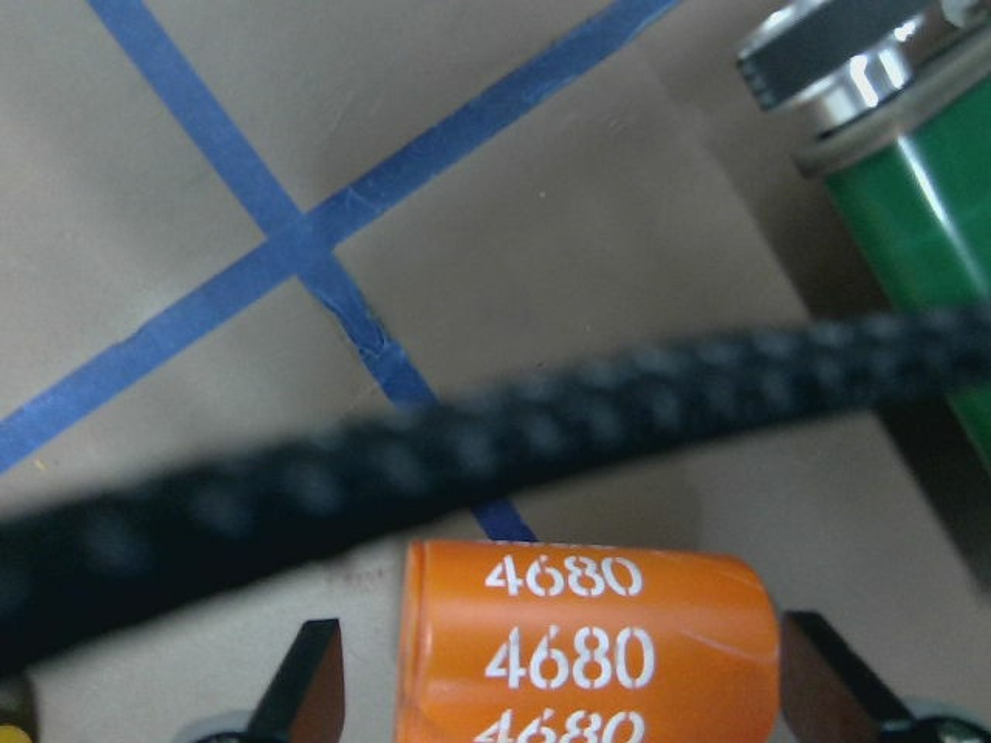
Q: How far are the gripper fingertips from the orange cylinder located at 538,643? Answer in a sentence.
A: Distance from the claw tips to the orange cylinder located at 538,643 is estimated at 34 mm.
